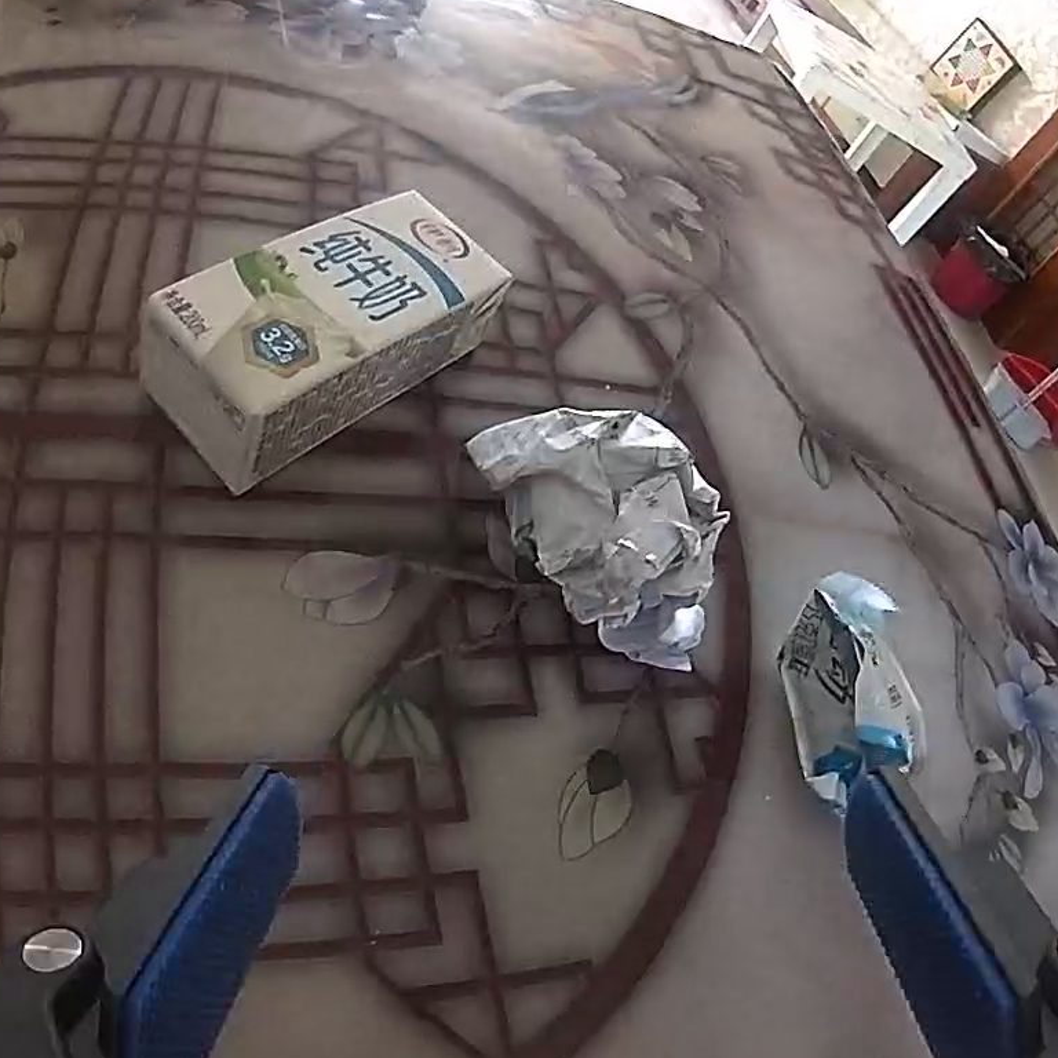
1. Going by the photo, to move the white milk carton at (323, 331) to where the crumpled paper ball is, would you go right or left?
Right
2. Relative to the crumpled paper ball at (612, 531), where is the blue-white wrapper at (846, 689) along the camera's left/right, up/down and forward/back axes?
7.4cm to the right, 4.8cm down, 2.6cm forward
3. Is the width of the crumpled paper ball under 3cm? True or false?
False
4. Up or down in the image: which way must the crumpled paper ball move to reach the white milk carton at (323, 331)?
Up
